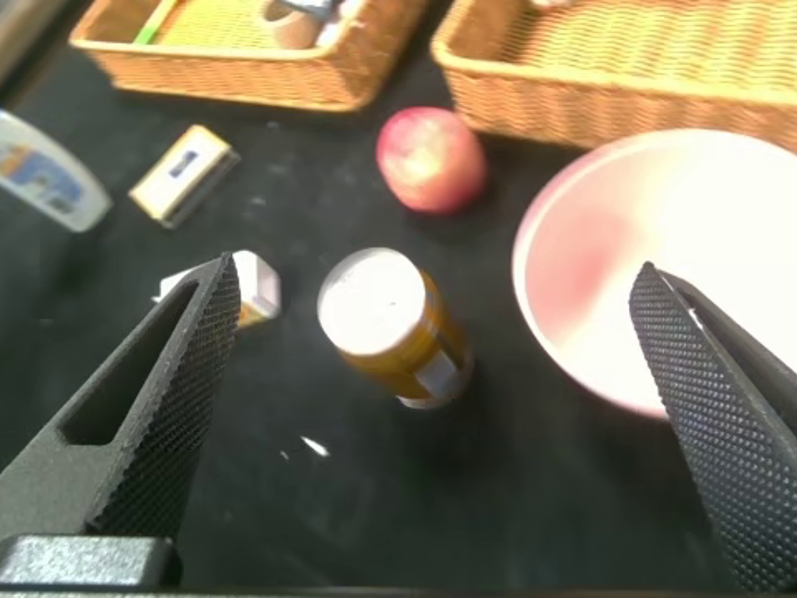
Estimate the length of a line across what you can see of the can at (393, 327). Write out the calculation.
Real size: about 10.9 cm
Edge pixels: (344, 259), (448, 401)
Apparent size = sqrt((448 - 344)^2 + (401 - 259)^2) = 176 px
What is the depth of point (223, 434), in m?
0.39
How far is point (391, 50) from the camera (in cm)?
49.4
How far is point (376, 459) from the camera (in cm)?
34.2
